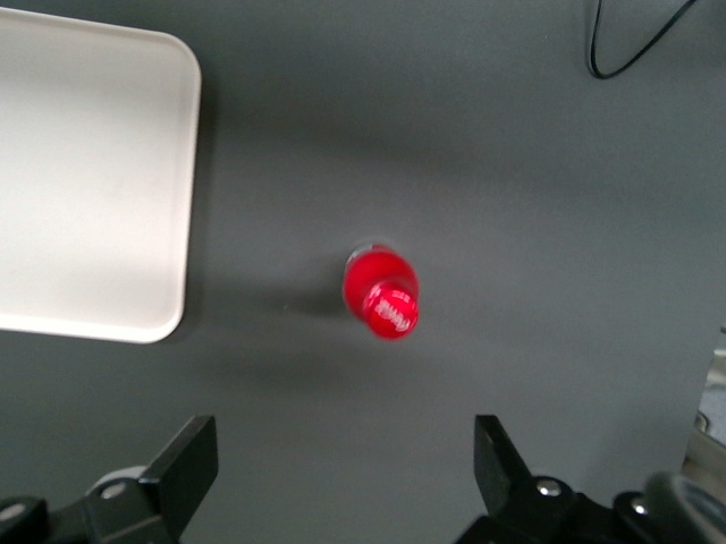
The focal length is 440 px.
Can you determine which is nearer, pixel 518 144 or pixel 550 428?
pixel 518 144

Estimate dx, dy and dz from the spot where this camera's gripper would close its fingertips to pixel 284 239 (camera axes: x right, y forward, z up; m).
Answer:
(-0.065, 0.234, 0.083)

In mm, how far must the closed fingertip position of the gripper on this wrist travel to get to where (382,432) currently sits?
277

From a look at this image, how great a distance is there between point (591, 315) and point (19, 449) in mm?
542

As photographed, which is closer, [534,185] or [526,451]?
[534,185]

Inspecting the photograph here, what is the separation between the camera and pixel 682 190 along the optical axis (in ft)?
1.342

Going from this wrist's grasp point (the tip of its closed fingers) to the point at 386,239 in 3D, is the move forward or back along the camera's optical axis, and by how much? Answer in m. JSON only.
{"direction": "forward", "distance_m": 0.239}

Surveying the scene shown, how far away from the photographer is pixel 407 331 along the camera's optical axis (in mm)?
221

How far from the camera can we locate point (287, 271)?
15.43 inches

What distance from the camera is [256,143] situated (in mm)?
378

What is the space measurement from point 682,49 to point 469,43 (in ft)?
0.647

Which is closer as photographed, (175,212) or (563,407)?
(175,212)

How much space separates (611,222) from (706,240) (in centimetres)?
9.8

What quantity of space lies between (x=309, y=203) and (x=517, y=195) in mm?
189

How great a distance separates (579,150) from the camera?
1.305ft

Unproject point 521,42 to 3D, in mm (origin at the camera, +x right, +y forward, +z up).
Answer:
(135, 383, 204)

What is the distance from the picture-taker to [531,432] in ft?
1.392

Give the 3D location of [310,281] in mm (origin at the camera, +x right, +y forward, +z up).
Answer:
(-52, 394, -8)

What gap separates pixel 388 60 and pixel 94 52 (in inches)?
9.69

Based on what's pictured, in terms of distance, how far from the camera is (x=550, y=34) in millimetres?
384

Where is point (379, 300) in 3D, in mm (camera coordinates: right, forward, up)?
(6, 221, -14)

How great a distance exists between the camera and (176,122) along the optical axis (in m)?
0.371

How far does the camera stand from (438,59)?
380mm

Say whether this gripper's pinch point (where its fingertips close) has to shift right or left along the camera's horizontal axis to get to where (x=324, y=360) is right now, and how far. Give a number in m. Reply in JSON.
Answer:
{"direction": "left", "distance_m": 0.030}

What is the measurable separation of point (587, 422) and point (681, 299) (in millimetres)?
150
